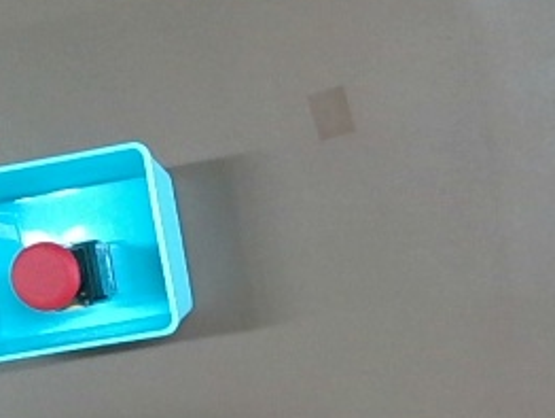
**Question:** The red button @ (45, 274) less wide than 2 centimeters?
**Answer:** nope

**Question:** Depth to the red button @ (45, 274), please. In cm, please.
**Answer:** 45.6 centimeters

